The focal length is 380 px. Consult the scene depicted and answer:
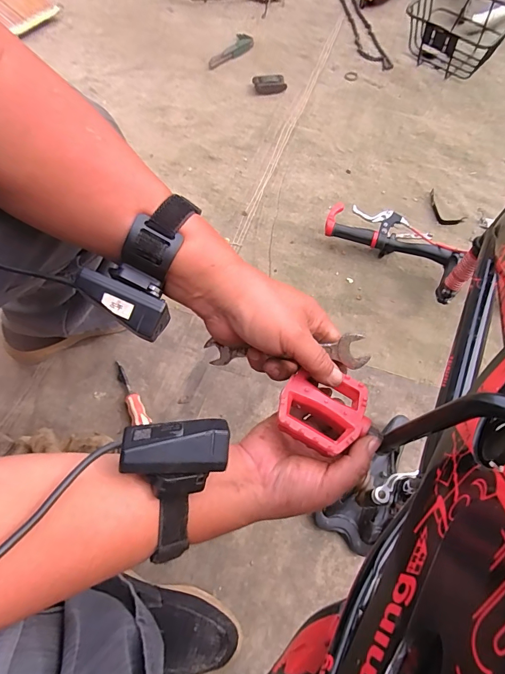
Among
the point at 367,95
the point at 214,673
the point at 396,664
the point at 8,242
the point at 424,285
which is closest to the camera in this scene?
the point at 396,664

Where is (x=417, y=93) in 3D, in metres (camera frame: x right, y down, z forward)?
(0.458, -0.663, 1.045)

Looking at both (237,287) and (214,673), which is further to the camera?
(214,673)

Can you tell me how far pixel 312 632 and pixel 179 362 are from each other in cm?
48.0

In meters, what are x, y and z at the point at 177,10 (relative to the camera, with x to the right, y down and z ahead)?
(-0.219, -0.989, 1.248)

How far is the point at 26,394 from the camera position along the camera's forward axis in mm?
718

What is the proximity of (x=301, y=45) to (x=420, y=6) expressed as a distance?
0.334 m

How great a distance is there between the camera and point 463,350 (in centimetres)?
47.2

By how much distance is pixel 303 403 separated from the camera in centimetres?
32.1

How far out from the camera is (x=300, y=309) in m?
0.312

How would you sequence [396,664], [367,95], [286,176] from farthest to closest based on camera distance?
1. [367,95]
2. [286,176]
3. [396,664]

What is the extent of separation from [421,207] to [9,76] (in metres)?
0.843

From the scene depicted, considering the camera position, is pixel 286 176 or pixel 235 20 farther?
pixel 235 20

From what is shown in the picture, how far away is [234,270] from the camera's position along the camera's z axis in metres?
0.306

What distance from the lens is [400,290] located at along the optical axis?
792 mm

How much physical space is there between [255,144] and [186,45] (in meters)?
0.446

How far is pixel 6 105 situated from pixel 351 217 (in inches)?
28.46

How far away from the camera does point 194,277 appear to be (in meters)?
0.307

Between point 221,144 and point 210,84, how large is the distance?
0.776ft

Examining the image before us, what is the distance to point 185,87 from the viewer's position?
1100 mm

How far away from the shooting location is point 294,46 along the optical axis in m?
1.176

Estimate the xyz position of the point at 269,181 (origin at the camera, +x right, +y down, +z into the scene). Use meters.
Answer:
(0.046, -0.371, 0.946)

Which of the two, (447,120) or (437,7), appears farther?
(437,7)
